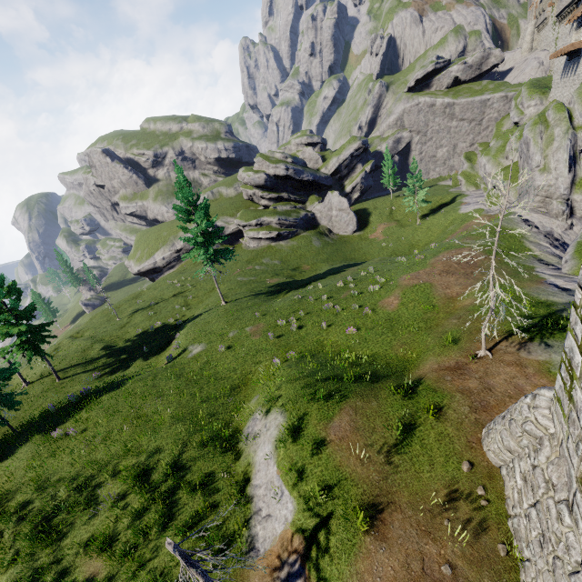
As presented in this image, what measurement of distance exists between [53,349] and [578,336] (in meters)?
46.7

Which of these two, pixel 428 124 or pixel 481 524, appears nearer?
pixel 481 524

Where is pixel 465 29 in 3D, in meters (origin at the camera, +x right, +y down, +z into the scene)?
(42.98, -64.52, 71.81)

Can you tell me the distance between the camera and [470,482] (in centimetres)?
938

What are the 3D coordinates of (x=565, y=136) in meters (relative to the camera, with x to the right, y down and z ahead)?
(26.01, -14.62, 27.61)

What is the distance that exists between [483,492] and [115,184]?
3478 inches

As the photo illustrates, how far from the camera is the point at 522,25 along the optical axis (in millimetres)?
74188

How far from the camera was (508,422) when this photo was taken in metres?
8.59

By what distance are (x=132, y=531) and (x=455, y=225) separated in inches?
1805

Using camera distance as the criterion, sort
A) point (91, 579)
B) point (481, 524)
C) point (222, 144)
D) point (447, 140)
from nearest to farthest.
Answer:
point (481, 524)
point (91, 579)
point (447, 140)
point (222, 144)

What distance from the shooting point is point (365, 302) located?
23859mm

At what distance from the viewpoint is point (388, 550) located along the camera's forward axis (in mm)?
8328

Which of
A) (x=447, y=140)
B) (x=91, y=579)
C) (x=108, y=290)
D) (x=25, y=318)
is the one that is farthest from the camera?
(x=108, y=290)

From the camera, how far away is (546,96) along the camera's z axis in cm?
4256

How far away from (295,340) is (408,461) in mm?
12523

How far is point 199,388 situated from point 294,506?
11.2m

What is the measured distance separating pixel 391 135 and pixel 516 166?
120 ft

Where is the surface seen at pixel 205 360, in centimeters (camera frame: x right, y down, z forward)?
(-673, 545, 2280)

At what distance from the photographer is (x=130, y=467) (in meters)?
14.9

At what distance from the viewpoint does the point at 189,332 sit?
28.4 metres

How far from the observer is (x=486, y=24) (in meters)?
71.8

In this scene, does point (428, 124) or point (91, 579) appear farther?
point (428, 124)

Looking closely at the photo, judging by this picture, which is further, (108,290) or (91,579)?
(108,290)
